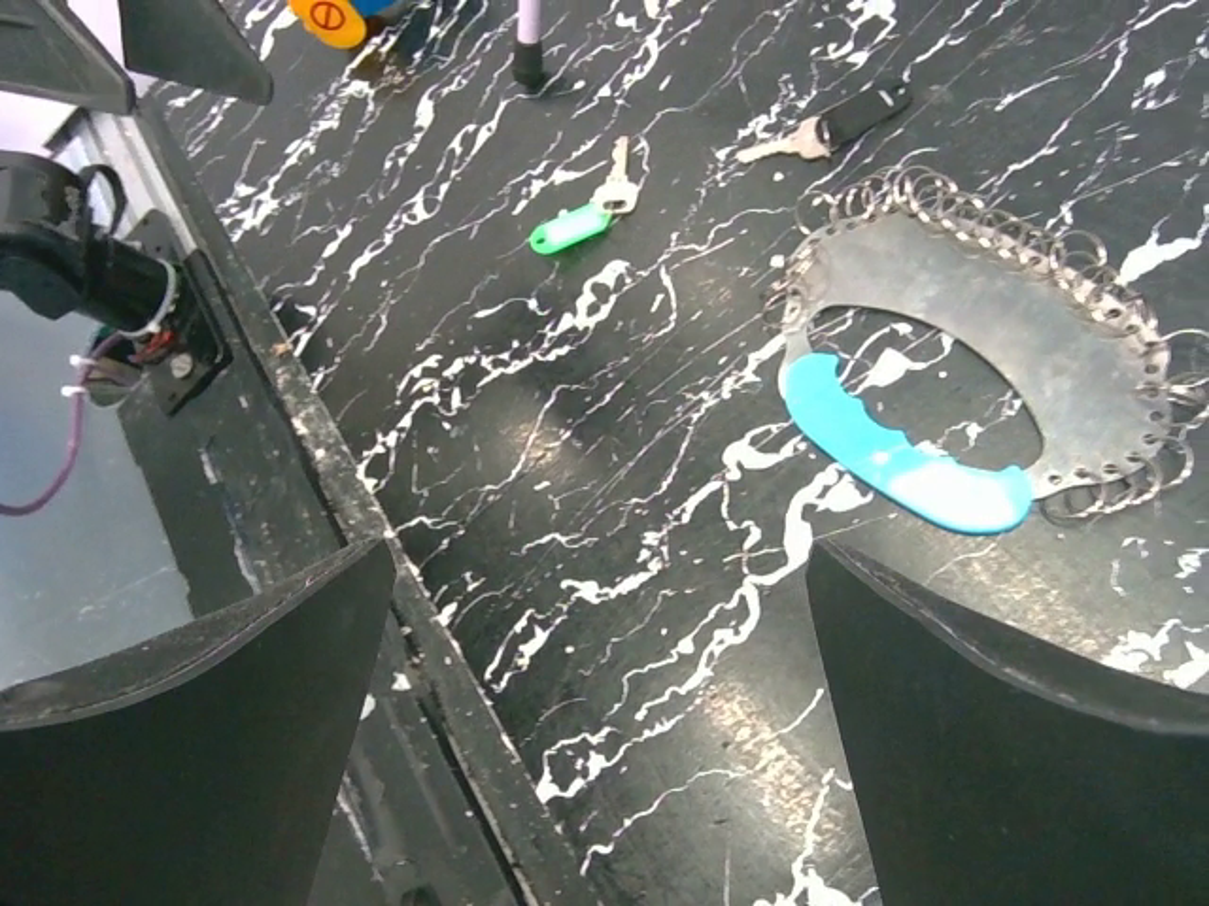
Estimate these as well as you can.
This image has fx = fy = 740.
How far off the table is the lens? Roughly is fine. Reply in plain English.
The camera is at 33 cm.

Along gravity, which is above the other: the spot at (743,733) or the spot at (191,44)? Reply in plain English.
The spot at (191,44) is higher.

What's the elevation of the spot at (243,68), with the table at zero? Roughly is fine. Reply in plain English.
It's 15 cm up.

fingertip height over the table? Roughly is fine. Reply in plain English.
I'd estimate 20 cm.

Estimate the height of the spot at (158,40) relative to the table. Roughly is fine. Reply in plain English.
It's 17 cm up.

